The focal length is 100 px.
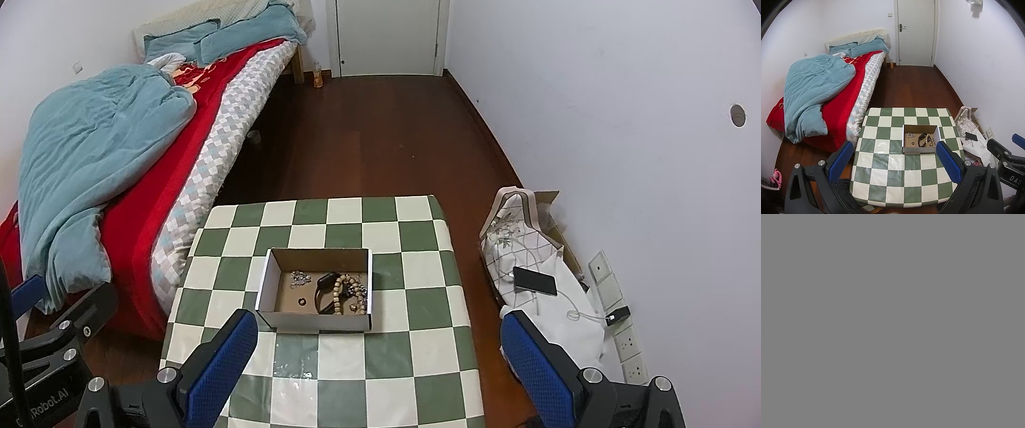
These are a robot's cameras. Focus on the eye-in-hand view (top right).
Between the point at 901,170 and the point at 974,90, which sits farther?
the point at 974,90

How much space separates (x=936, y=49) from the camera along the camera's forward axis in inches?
76.16

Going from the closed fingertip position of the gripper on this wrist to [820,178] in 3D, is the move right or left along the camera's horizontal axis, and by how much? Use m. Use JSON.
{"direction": "left", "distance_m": 0.054}

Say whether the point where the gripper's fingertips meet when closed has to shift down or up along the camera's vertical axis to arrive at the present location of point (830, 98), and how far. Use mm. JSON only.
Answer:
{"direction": "up", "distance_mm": 137}

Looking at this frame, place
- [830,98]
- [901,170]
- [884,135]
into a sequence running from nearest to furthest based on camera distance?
[901,170]
[884,135]
[830,98]

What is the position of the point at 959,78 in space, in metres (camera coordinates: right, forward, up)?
(0.998, 1.240, 0.509)

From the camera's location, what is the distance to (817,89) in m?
0.597

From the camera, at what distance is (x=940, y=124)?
22.38 inches

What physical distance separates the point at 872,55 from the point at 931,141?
1.562m

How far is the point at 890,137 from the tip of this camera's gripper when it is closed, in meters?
0.411

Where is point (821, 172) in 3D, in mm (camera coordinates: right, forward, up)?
(-57, 53, -48)

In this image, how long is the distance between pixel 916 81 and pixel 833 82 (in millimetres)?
1450

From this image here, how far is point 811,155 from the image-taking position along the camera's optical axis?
0.835 meters

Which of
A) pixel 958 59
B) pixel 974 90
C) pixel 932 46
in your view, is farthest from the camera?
pixel 932 46

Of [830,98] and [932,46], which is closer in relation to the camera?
[830,98]

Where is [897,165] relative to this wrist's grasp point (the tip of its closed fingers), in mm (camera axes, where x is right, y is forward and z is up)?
(16, 292, -217)

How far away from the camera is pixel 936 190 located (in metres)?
0.321

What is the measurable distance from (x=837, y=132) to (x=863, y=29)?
2.264m

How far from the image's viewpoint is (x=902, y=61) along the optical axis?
224.7cm

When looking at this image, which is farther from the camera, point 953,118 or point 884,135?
point 953,118

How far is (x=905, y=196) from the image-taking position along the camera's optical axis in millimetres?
317

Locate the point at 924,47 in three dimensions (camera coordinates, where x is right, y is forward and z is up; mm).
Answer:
(711, 1931, 1491)

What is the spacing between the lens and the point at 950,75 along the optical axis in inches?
60.01

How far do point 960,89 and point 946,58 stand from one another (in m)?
0.750

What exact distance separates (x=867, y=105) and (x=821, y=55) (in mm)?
1150

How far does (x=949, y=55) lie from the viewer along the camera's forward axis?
56.51 inches

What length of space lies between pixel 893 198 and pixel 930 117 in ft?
1.664
